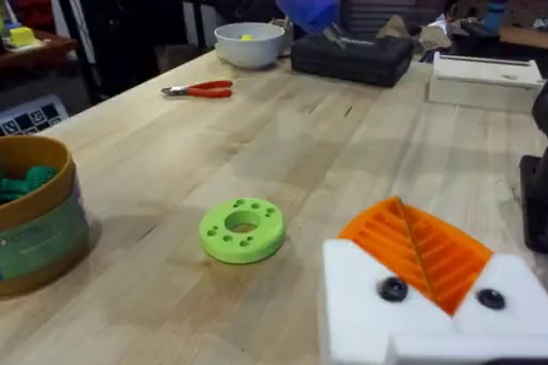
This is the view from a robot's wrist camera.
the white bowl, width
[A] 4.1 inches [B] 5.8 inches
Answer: [B]
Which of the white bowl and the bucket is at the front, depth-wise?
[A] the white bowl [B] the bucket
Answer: [B]
